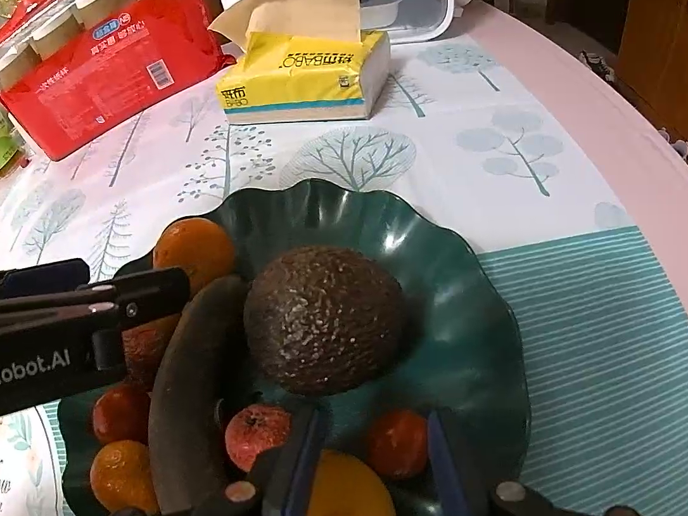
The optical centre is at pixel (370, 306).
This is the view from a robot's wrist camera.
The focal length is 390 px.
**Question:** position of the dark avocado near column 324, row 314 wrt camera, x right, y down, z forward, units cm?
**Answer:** (-1.7, -0.1, 13.1)

